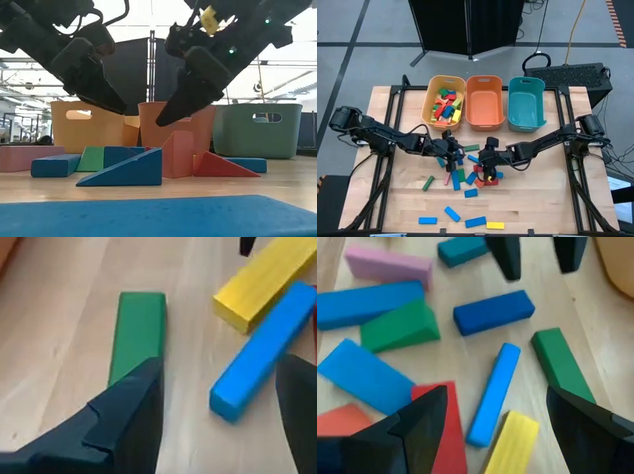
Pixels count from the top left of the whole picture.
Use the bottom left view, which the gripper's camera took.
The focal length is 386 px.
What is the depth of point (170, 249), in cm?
23.5
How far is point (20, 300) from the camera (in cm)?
21.6
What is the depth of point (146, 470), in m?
0.080
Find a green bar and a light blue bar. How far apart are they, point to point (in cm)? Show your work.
Green bar: pixel (139, 333), depth ≈ 18.9 cm
Light blue bar: pixel (267, 346), depth ≈ 17.5 cm
Difference across the image ≈ 6.0 cm
Depth difference = 18.9 - 17.5 = 1.4 cm
Distance = √(difference across the image² + depth difference²) = √(6.0² + 1.4²) = 6.2 cm
